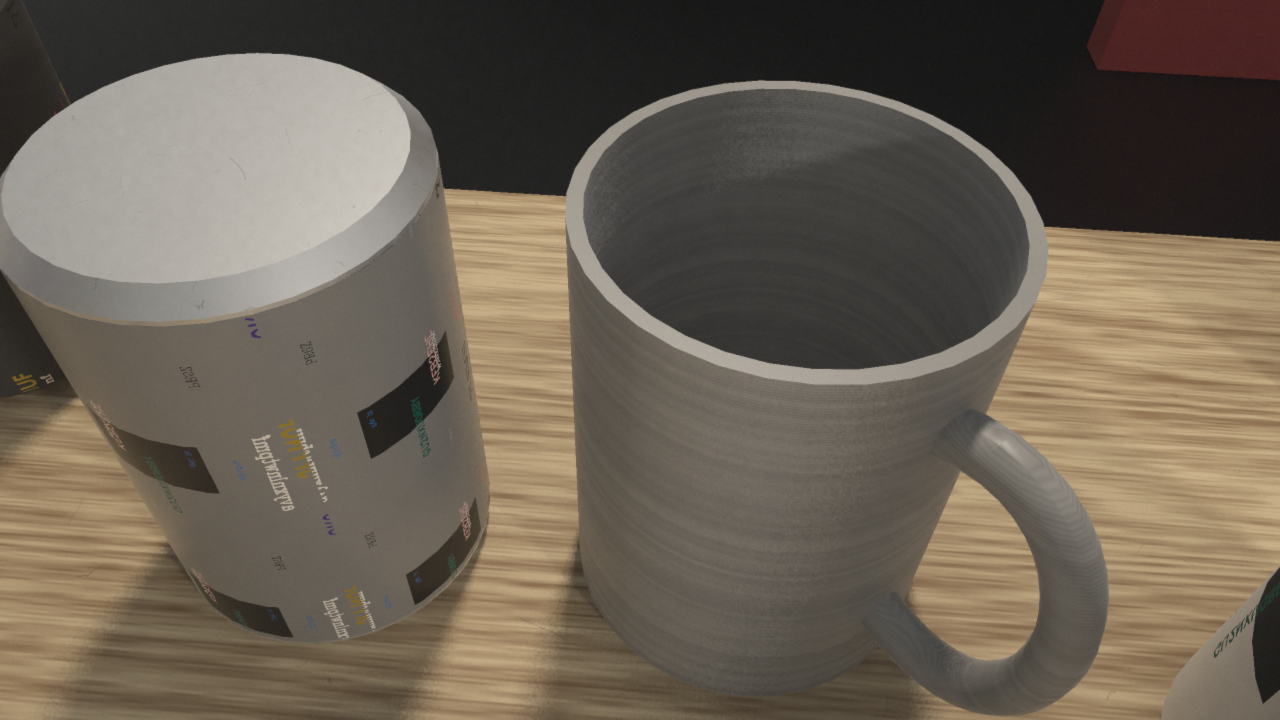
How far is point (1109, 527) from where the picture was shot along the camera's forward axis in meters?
0.248

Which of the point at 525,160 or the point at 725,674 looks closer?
the point at 725,674

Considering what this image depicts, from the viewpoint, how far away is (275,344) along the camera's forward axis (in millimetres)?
151

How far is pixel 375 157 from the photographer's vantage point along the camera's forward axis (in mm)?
165

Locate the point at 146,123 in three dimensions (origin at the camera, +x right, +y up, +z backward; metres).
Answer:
(-0.087, 0.042, -0.170)

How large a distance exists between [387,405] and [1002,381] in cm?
18.5

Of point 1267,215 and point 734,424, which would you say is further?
point 1267,215

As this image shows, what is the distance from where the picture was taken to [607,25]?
167.0 centimetres

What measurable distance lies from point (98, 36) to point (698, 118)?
175.5 centimetres

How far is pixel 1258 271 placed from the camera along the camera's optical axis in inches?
12.50

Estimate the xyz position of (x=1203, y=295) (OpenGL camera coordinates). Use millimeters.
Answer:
(180, 21, -309)

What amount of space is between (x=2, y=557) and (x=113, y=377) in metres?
0.117

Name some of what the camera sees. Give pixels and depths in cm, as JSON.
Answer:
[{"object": "mug", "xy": [798, 468], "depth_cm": 15.3}]

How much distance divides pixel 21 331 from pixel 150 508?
0.093 m

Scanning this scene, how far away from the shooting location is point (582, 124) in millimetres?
1462

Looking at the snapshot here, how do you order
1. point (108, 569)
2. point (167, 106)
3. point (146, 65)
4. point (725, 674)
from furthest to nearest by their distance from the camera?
point (146, 65), point (108, 569), point (725, 674), point (167, 106)

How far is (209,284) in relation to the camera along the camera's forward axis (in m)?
0.143

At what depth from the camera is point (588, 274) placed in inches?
6.04
